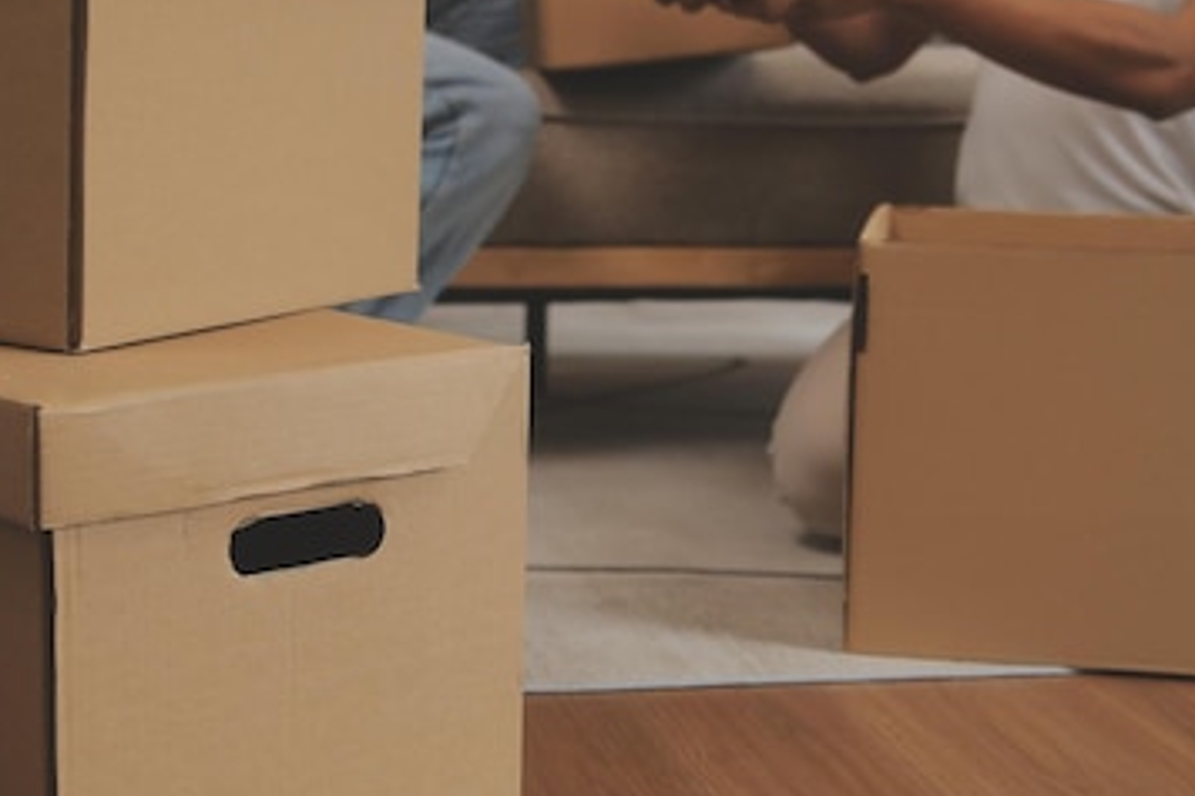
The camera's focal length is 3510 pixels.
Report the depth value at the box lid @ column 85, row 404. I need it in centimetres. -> 188.2 cm.
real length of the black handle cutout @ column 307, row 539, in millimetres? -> 95 mm.
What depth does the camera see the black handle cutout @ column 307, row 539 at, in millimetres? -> 2223 mm.
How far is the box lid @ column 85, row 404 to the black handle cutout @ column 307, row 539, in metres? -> 0.364 m.
